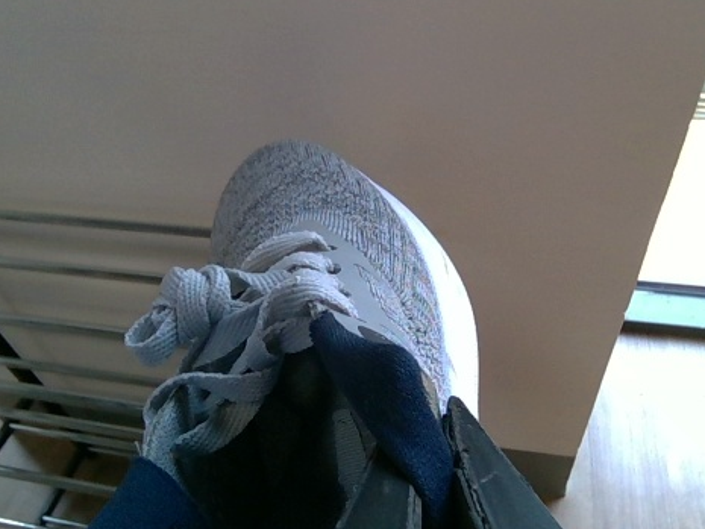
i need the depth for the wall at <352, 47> 39.1 cm
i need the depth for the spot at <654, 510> 80.4 cm
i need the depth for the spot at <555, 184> 41.9 cm
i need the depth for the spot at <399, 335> 12.4 cm
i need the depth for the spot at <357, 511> 7.0 cm
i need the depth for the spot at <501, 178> 42.7 cm
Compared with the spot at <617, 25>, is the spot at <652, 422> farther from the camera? yes
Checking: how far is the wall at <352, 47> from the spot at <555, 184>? 16.7 cm
